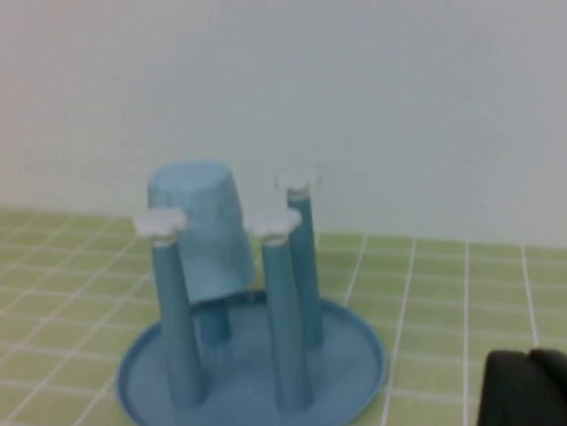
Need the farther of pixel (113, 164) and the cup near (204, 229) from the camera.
pixel (113, 164)
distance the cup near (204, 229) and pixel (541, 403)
34.8 centimetres
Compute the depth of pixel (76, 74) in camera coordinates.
67.0 centimetres
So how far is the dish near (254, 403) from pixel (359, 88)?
31.7 centimetres
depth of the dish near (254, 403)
41.5 centimetres
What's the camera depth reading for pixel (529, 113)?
56.2 centimetres
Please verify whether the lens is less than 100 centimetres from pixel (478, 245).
yep
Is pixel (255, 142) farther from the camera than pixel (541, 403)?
yep
